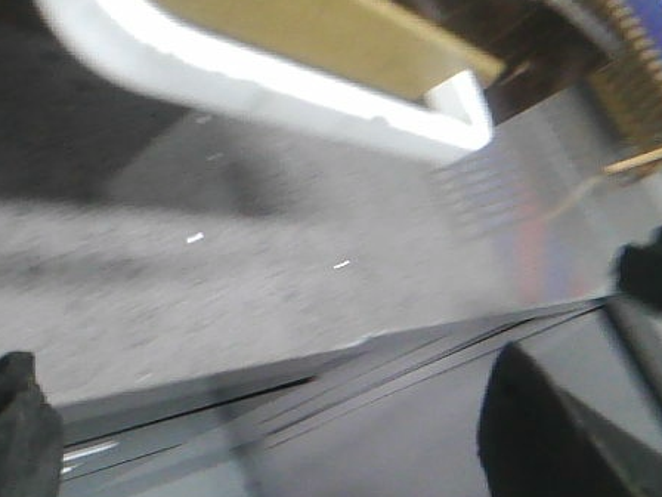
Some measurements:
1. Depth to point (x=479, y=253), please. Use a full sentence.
In this image, the depth of point (x=479, y=253) is roughly 0.588 meters.
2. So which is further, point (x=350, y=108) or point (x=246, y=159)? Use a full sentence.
Comparing point (x=350, y=108) with point (x=246, y=159), the object at greater depth is point (x=246, y=159).
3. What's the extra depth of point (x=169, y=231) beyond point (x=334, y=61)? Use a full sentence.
The distance from the camera to point (x=169, y=231) exceeds that to point (x=334, y=61) by 0.133 meters.
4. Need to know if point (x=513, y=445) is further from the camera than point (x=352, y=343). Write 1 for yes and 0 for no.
0
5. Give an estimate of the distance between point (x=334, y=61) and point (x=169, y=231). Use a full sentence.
Measured in 3D, the distance from point (x=334, y=61) to point (x=169, y=231) is 0.158 meters.
